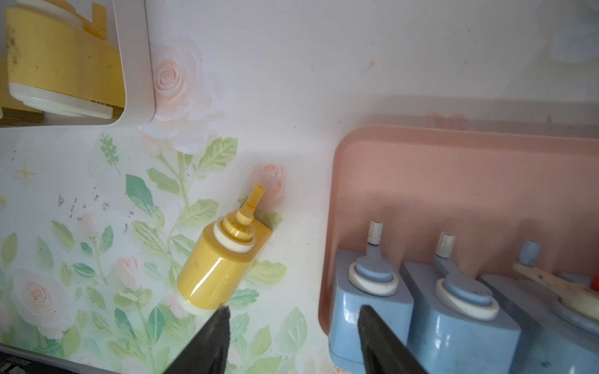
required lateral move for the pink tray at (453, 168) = Right
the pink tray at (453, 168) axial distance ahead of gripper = 12 cm
